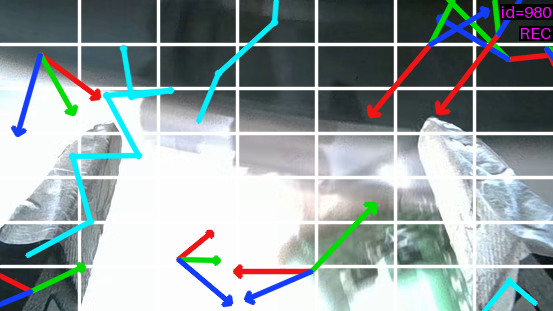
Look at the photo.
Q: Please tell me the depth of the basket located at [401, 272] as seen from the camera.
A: 634 millimetres
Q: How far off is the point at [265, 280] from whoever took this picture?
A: 611 millimetres
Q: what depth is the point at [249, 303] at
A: 607 millimetres
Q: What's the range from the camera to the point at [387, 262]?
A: 631 millimetres
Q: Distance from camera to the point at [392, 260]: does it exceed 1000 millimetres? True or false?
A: false
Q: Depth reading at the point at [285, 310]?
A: 615 millimetres
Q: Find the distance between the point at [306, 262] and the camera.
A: 618 millimetres
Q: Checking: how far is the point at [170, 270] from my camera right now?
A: 591 millimetres
